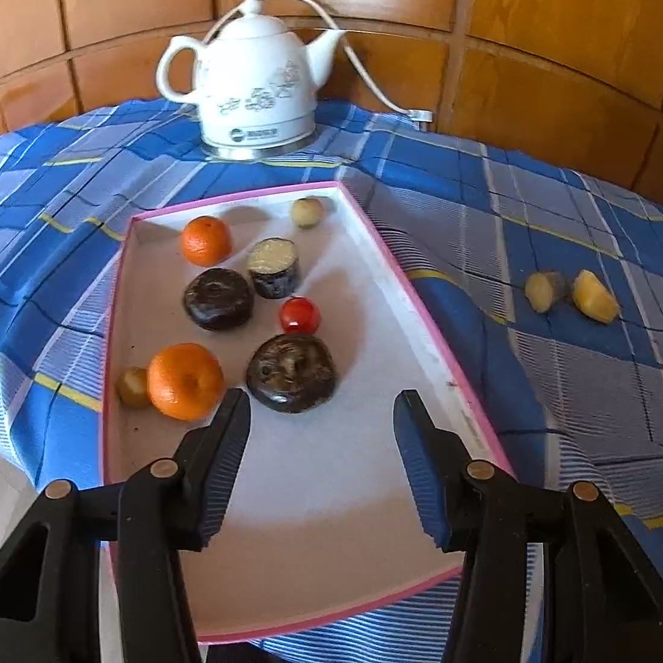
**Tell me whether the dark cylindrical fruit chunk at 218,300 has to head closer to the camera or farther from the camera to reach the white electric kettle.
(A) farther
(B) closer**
(A) farther

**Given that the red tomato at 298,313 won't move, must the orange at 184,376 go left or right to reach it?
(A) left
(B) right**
(B) right

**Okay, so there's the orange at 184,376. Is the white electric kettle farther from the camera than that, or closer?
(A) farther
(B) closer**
(A) farther

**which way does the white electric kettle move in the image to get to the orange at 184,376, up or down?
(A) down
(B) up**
(A) down

